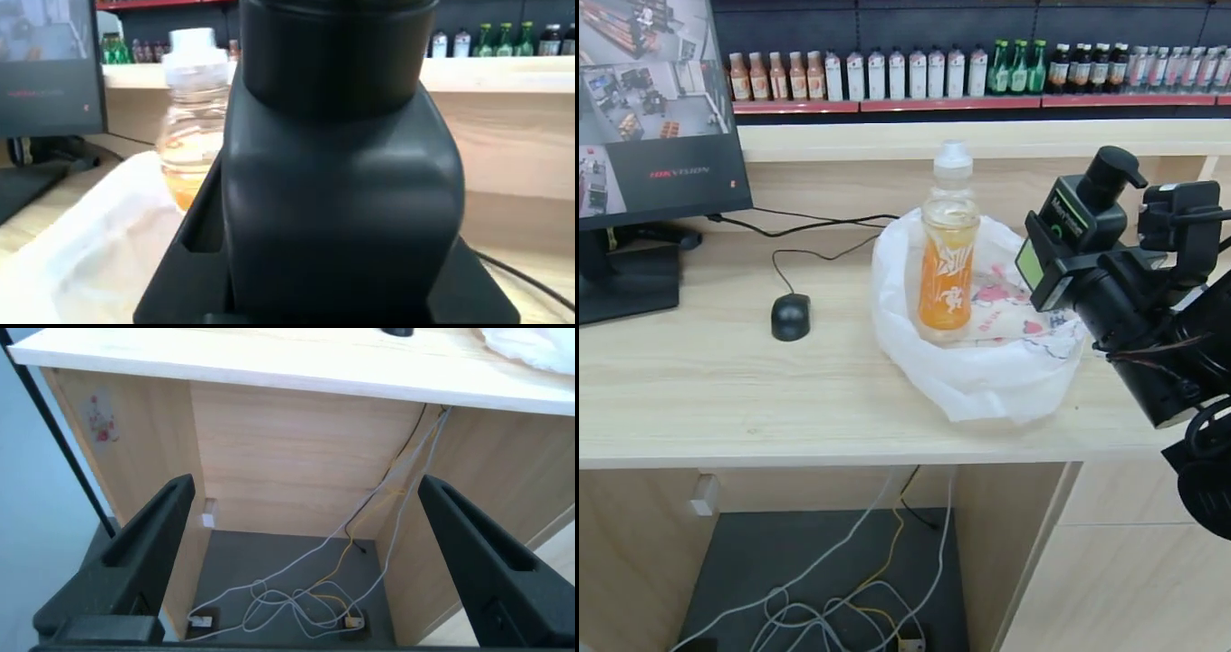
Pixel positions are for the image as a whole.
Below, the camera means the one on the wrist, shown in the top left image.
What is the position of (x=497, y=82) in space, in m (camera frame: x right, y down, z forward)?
(0.198, -0.075, 0.343)

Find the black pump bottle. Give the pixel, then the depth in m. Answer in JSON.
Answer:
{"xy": [338, 170], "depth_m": 0.055}

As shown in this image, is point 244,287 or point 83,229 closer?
point 244,287

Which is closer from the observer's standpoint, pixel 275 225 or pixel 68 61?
pixel 275 225

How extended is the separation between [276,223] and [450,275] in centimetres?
4.4

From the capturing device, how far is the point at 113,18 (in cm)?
208.3

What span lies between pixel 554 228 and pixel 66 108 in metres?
0.617

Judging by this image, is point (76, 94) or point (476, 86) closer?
point (476, 86)

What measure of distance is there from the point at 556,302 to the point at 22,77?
64.6 centimetres

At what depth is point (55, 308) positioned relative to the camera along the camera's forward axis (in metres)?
0.198

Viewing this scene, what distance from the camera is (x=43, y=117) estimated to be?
0.478 metres

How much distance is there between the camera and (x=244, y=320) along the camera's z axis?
0.215 ft

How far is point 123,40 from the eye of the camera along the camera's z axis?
2161 millimetres

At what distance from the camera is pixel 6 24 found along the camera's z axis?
459mm

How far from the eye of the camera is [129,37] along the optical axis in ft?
7.130

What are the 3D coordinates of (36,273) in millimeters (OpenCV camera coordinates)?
(-134, 60, 189)

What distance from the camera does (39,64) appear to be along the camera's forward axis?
18.39 inches

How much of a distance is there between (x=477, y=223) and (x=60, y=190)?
1.937ft
